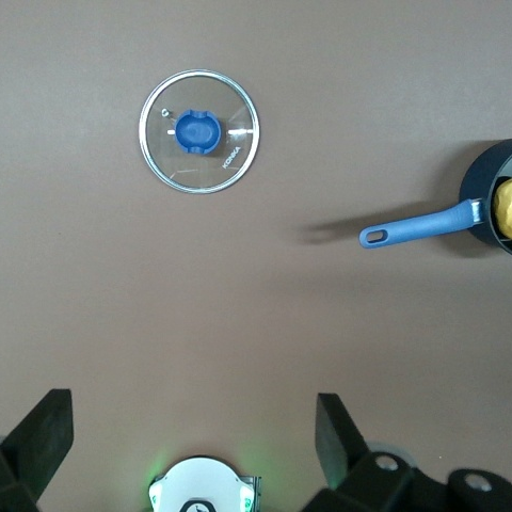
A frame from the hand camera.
Operator: The lid: still ahead of the fingertips after they advance 300 millimetres in the direction they face?
Robot: Yes.
